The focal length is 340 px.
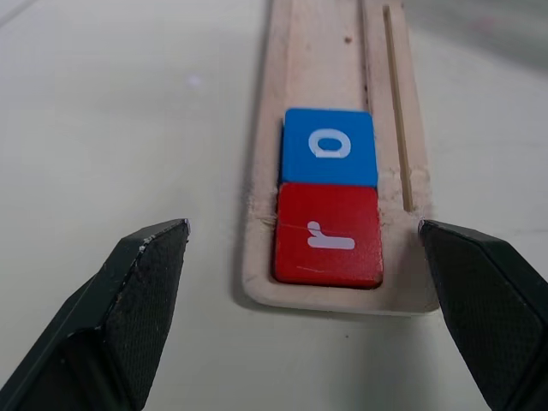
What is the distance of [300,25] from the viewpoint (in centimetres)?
14.8

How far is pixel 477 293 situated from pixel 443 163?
57 millimetres

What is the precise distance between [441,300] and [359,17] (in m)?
0.128

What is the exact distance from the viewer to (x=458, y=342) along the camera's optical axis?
8.0cm

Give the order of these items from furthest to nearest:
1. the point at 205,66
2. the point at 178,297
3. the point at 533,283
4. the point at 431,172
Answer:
the point at 205,66, the point at 431,172, the point at 178,297, the point at 533,283

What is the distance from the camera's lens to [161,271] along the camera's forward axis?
8.2 centimetres

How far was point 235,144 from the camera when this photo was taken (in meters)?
0.119

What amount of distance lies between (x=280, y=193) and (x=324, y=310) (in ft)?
0.119

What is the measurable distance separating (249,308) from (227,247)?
0.019 metres

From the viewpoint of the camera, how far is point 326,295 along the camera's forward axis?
0.094 metres

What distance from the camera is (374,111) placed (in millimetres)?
123

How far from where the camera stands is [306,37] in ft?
0.476

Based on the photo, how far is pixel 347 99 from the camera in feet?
0.425

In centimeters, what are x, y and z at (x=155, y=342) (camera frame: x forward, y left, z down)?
(7.7, 2.7, 3.1)

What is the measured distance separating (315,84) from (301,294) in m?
0.083

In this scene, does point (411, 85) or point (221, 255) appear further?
point (411, 85)

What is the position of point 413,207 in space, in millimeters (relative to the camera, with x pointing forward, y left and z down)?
(106, -44, 0)

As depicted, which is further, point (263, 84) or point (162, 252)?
point (263, 84)

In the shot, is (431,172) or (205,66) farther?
(205,66)

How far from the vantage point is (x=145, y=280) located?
2.80 inches

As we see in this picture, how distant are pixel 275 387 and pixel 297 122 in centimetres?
8.0

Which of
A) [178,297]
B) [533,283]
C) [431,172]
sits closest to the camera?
[533,283]

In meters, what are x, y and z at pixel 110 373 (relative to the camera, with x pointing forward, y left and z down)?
(0.060, 0.030, 0.030)
